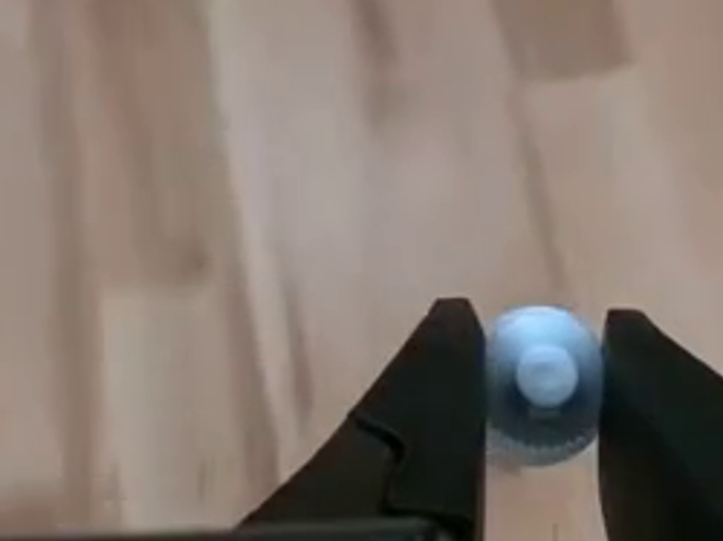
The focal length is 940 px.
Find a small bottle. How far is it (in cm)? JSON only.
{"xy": [542, 342], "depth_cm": 10.1}
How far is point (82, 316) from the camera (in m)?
0.28
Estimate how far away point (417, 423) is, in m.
0.08
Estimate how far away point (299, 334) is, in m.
0.28
